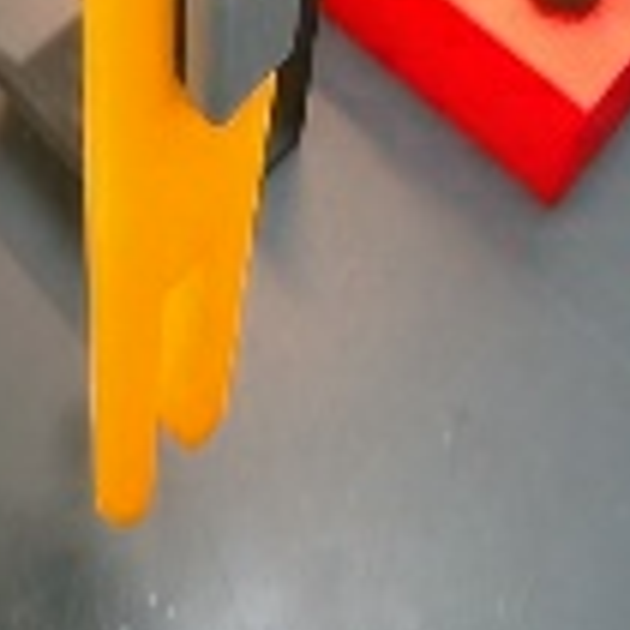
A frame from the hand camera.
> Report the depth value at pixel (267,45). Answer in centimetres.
14.4 cm
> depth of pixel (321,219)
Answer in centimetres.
43.2 cm
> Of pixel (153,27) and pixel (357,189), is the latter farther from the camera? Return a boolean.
true
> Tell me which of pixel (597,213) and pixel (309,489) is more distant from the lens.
pixel (597,213)
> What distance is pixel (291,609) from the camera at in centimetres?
35.2 cm
